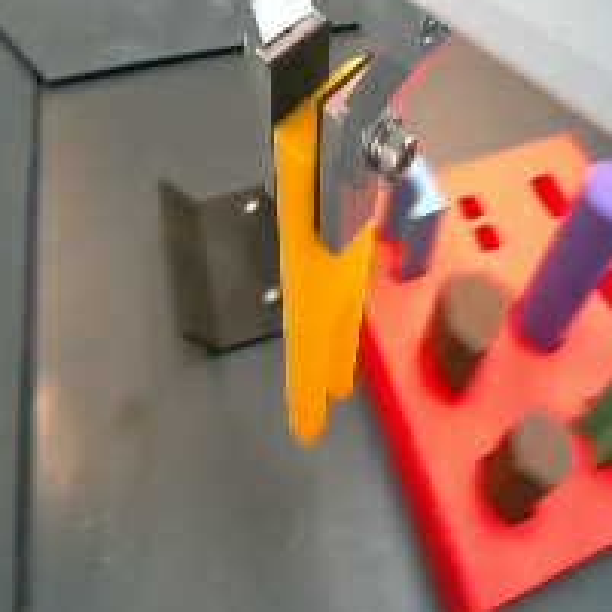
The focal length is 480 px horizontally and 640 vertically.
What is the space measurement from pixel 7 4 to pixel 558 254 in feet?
1.77

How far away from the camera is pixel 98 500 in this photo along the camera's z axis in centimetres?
32.2

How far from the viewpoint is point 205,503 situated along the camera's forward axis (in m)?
0.32

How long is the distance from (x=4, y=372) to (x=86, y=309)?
71 mm

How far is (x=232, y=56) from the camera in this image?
1.746 feet

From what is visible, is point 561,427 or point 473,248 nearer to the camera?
point 561,427

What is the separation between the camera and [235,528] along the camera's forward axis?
1.044 feet

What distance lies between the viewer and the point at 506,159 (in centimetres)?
40.2

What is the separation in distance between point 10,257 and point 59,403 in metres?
0.11

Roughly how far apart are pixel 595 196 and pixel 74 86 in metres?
0.49

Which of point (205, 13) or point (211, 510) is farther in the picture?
point (205, 13)

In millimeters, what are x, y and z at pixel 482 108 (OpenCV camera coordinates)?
(189, -159, 506)

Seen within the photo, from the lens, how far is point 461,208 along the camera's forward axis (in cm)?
38.9

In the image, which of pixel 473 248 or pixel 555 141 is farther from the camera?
pixel 555 141

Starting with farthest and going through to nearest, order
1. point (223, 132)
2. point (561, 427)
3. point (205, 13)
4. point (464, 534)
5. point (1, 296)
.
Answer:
1. point (205, 13)
2. point (223, 132)
3. point (1, 296)
4. point (464, 534)
5. point (561, 427)

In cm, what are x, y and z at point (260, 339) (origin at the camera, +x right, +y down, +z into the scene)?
(-3.6, 2.0, 37.6)

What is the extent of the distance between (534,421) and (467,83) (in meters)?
0.36

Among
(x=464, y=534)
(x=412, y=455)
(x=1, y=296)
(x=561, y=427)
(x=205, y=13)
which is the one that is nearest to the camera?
(x=561, y=427)

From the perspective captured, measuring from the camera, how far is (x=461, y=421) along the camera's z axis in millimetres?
301

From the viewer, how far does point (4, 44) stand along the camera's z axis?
482 mm

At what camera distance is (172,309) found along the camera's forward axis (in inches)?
15.30

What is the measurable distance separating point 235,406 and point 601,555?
25.9cm

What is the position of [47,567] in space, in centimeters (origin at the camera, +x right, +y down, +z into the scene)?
(-16.7, 12.7, 30.3)
